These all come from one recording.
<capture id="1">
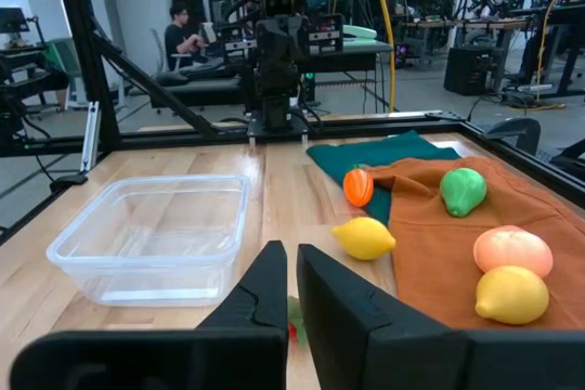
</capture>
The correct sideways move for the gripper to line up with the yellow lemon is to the right.
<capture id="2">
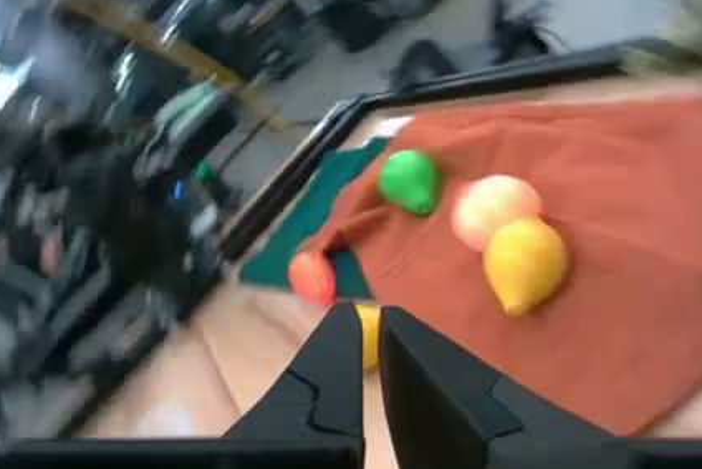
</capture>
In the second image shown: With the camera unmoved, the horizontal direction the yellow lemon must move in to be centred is left.
